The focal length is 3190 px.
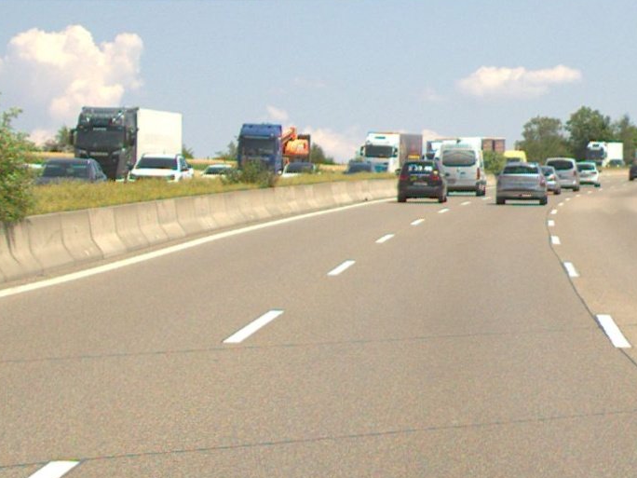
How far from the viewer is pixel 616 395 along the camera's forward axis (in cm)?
2222

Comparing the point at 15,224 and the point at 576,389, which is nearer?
the point at 576,389

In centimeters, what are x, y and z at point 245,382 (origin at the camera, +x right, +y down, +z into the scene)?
(-53, 103, 2320)

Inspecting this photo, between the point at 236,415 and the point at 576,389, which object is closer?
the point at 236,415

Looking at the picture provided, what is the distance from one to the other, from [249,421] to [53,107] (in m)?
25.3

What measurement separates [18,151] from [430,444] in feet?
86.3

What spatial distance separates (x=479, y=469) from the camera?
1651 centimetres

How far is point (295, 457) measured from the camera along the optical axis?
17078 mm

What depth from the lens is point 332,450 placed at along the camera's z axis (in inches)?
696

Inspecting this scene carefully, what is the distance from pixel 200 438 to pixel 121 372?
19.3 feet

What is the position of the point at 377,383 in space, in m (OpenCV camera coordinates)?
(0.43, 1.05, 23.31)

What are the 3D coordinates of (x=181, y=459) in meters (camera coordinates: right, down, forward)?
(-0.73, 1.16, 16.94)

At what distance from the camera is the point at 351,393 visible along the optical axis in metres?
21.9

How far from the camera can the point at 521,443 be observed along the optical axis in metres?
18.0

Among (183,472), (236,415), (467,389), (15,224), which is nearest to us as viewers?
(183,472)

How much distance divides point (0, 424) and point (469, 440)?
2.79 m

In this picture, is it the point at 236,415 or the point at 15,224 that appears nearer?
the point at 236,415

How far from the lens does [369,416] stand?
20033mm

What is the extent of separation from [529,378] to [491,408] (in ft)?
10.7

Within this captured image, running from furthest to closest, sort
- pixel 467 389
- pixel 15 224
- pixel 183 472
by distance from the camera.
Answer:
pixel 15 224 → pixel 467 389 → pixel 183 472

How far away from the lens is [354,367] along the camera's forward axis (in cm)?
2486

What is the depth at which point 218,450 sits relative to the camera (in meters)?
17.6

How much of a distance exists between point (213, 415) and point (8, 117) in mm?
24298
